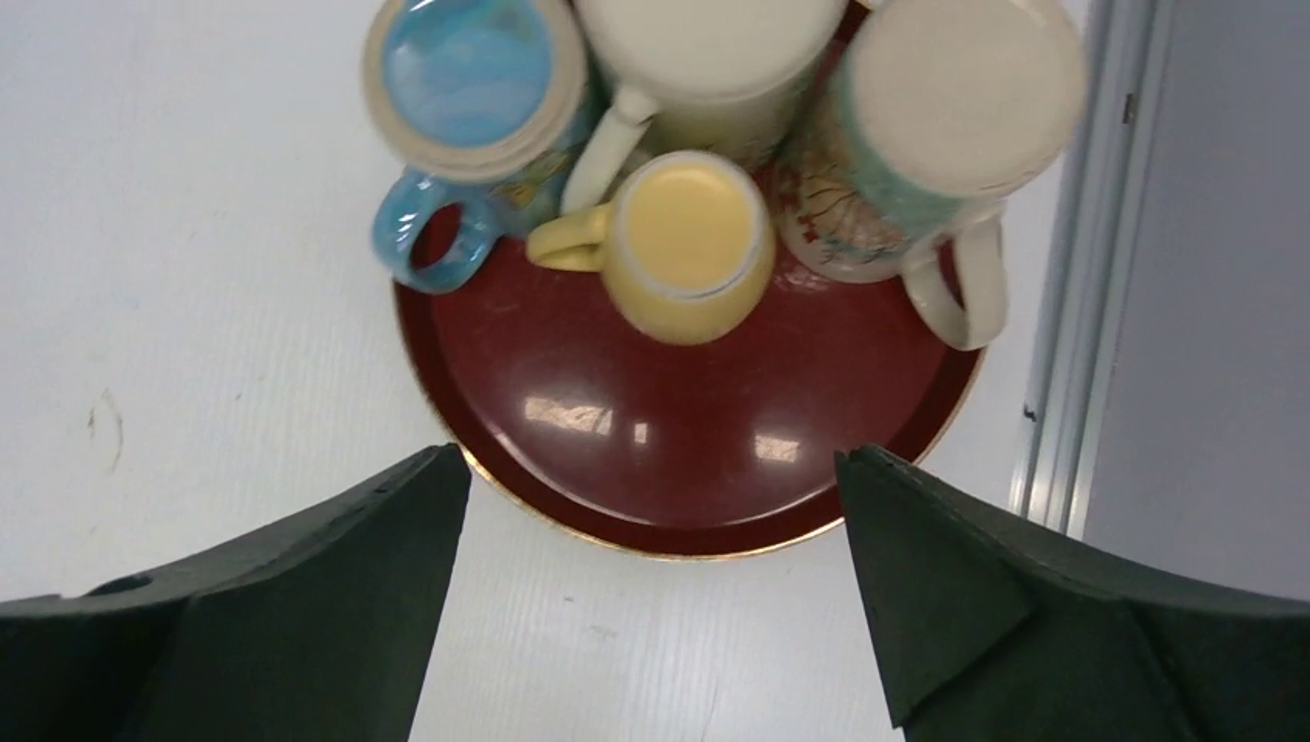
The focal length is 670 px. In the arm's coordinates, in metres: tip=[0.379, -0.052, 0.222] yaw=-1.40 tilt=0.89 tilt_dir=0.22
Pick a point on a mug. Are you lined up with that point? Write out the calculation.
Mug: at (675, 243)
Going straight down, the gripper lands at: (676, 415)
Offset right in the picture ≈ 0.003 m
Offset up in the picture ≈ 0.069 m
Picture right, in the arm's axes = (cos(yaw), sin(yaw)) = (cos(-1.40), sin(-1.40)) = (0.170, -0.985)
Picture up, in the arm's axes = (-sin(yaw), cos(yaw)) = (0.985, 0.170)
Move = offset right × picture right + offset up × picture up = 0.003 × (0.170, -0.985) + 0.069 × (0.985, 0.170) = (0.068, 0.009) m
Target = tip + move = (0.379, -0.052) + (0.068, 0.009) = (0.447, -0.043) m
Length of the move = √(0.068² + 0.009²) = 0.069 m
Lined up (within 0.02 m)? 0.069 ≥ 0.02, so no
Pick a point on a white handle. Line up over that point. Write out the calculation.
White handle: at (966, 339)
Going straight down, the gripper lands at: (676, 415)
Offset right in the picture ≈ 0.136 m
Offset up in the picture ≈ 0.036 m
Picture right, in the arm's axes = (cos(yaw), sin(yaw)) = (cos(-1.40), sin(-1.40)) = (0.170, -0.985)
Picture up, in the arm's axes = (-sin(yaw), cos(yaw)) = (0.985, 0.170)
Move = offset right × picture right + offset up × picture up = 0.136 × (0.170, -0.985) + 0.036 × (0.985, 0.170) = (0.059, -0.128) m
Target = tip + move = (0.379, -0.052) + (0.059, -0.128) = (0.438, -0.180) m
Length of the move = √(0.059² + (-0.128)²) = 0.141 m
Lined up to begin with (within 0.02 m)? 0.141 ≥ 0.02, so no
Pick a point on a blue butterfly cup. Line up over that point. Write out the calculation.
Blue butterfly cup: at (484, 108)
Going straight down, the gripper lands at: (676, 415)
Offset right in the picture ≈ -0.065 m
Offset up in the picture ≈ 0.116 m
Picture right, in the arm's axes = (cos(yaw), sin(yaw)) = (cos(-1.40), sin(-1.40)) = (0.170, -0.985)
Picture up, in the arm's axes = (-sin(yaw), cos(yaw)) = (0.985, 0.170)
Move = offset right × picture right + offset up × picture up = -0.065 × (0.170, -0.985) + 0.116 × (0.985, 0.170) = (0.103, 0.084) m
Target = tip + move = (0.379, -0.052) + (0.103, 0.084) = (0.482, 0.032) m
Length of the move = √(0.103² + 0.084²) = 0.133 m
Lined up to begin with (within 0.02 m)? 0.133 ≥ 0.02, so no
